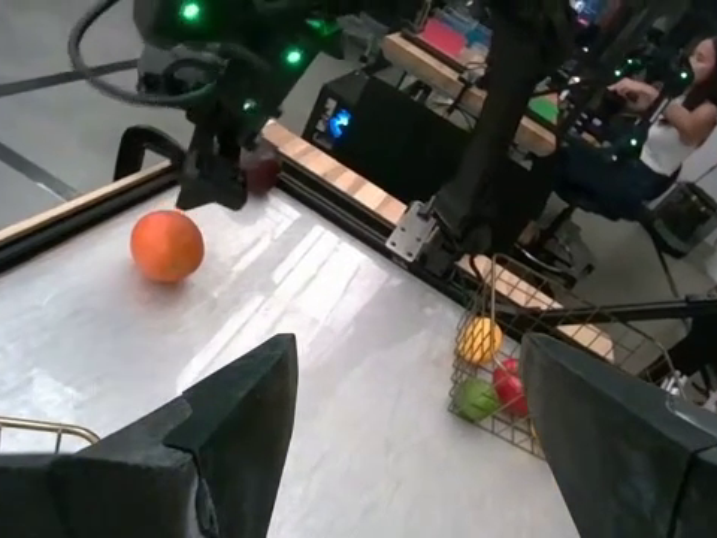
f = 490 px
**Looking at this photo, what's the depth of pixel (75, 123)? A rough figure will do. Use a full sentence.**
The depth of pixel (75, 123) is 201 cm.

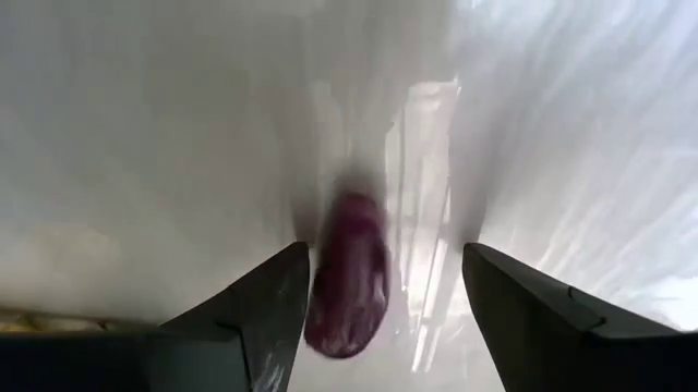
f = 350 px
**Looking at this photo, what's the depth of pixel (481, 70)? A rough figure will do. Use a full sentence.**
The depth of pixel (481, 70) is 8 cm.

